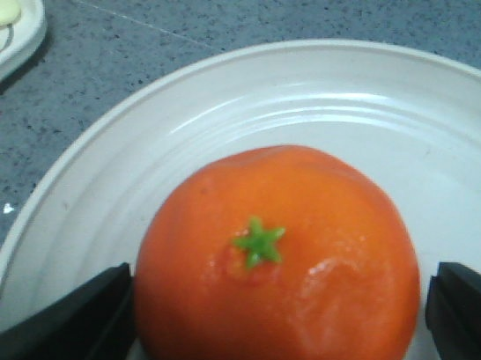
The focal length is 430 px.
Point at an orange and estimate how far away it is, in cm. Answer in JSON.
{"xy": [277, 282], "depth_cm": 7.6}
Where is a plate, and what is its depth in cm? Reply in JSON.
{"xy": [458, 150], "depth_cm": 16.6}
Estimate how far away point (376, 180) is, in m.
0.162
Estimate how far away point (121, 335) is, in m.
0.090
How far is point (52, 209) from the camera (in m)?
0.128
